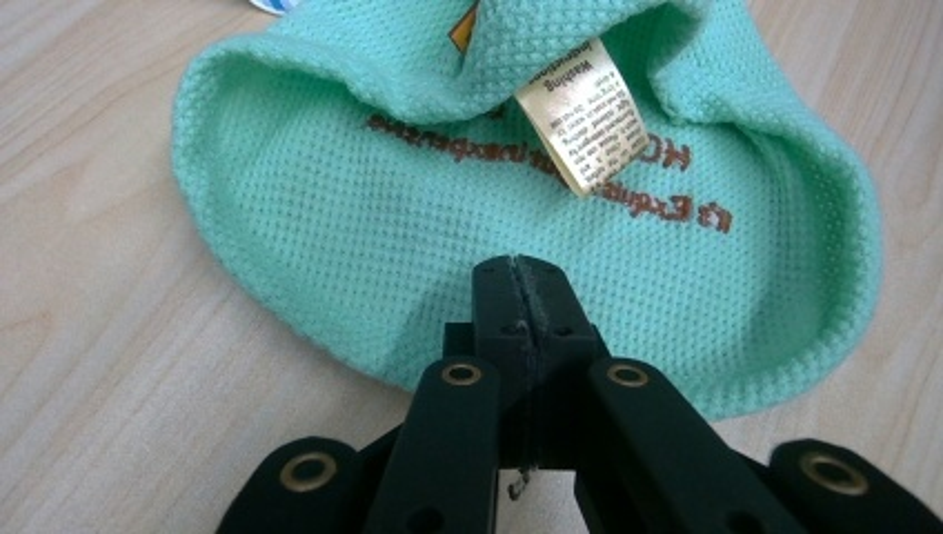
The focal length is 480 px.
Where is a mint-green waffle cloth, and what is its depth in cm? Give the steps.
Position in the image: (365, 170)
Endpoints: (192, 209), (877, 209)
Size in pixels = 877 - 192 = 685 px
Physical size ≈ 16.4 cm
Distance = focal length × physical size / size in pixels = 480 × 16.4 / 685 = 11.5 cm
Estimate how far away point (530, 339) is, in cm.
7.7
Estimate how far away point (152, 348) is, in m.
0.10
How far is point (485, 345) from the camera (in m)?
0.08
